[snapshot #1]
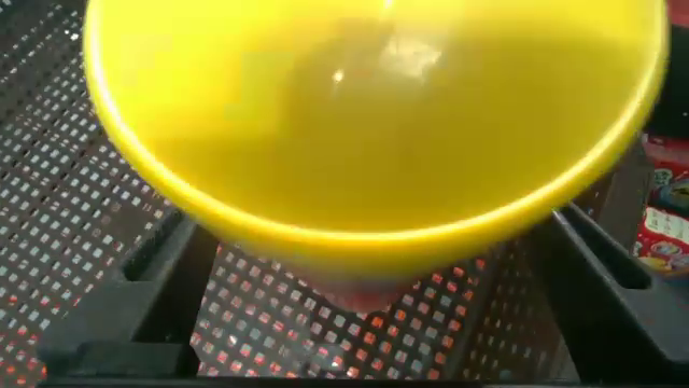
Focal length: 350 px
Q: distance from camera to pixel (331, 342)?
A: Approx. 23.1 centimetres
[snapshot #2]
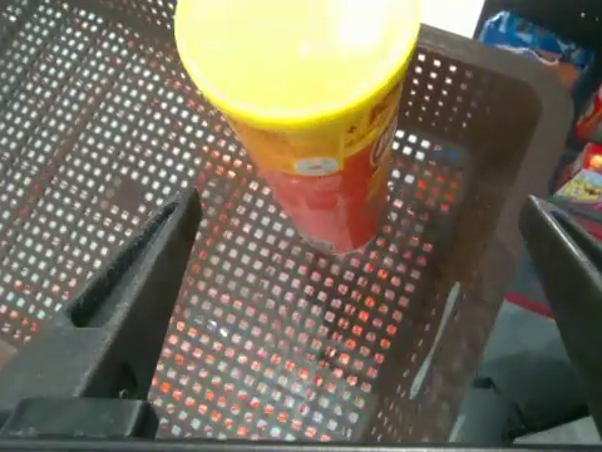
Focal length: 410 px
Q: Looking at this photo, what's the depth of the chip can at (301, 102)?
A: Approx. 10.1 centimetres
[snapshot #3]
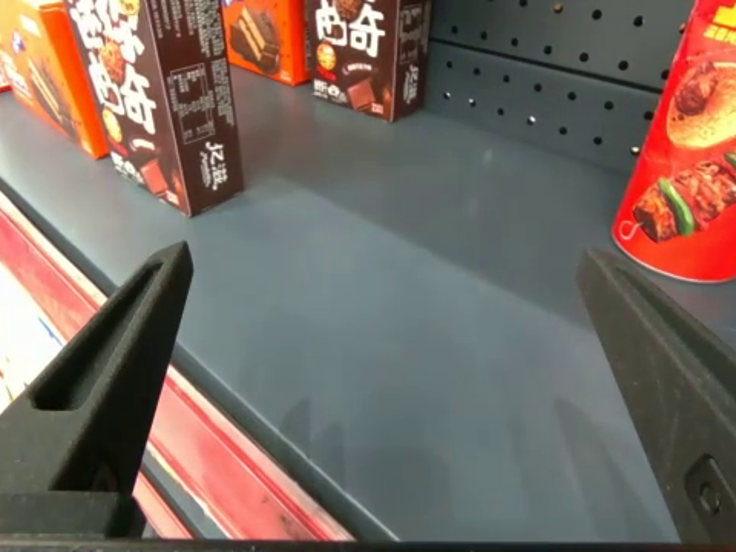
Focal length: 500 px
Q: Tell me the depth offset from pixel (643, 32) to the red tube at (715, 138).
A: Approx. -9.5 centimetres
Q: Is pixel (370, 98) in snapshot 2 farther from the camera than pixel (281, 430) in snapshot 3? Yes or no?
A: No
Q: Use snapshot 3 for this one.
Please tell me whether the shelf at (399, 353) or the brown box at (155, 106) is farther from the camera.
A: The brown box
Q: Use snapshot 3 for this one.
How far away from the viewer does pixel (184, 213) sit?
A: Approx. 27.7 centimetres
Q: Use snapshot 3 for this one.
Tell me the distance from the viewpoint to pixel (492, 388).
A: Approx. 18.9 centimetres
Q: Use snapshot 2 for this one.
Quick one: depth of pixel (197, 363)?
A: Approx. 29.5 centimetres
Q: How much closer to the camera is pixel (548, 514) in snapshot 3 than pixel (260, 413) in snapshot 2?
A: 12.9 centimetres
